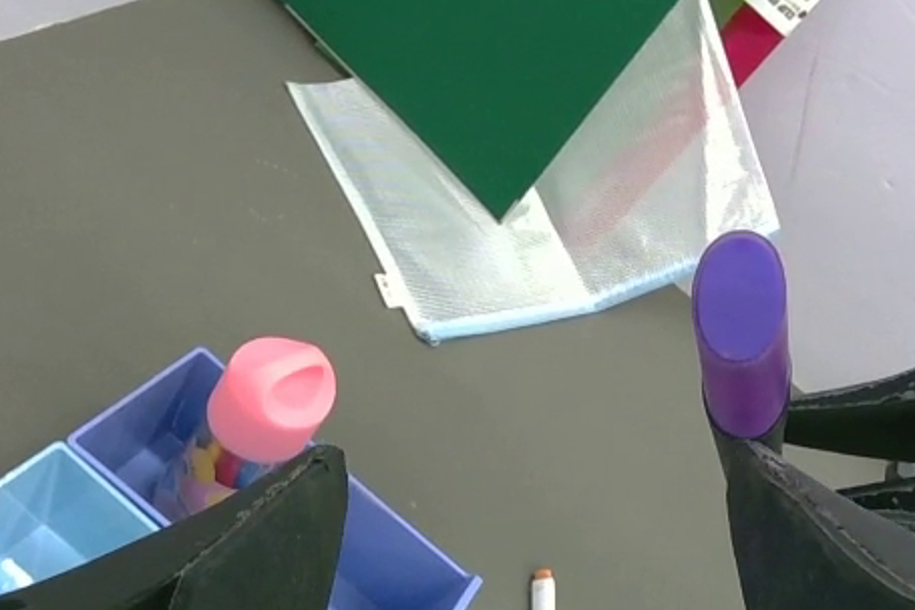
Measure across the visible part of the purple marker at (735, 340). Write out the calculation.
True span: about 1.4 cm
Edge pixels: (698, 343), (786, 338)
Apparent span = sqrt((786 - 698)^2 + (343 - 338)^2) = 88 px
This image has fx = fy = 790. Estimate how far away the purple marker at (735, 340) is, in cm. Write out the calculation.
Distance from the camera = focal length * true span / apparent span = 790 * 1.4 / 88 = 12.6 cm
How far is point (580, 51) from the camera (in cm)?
52.9
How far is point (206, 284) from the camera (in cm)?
45.9
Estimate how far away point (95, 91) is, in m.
0.496
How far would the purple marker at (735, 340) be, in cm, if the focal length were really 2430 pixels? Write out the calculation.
Distance from the camera = focal length * true span / apparent span = 2430 * 1.4 / 88 = 38.7 cm
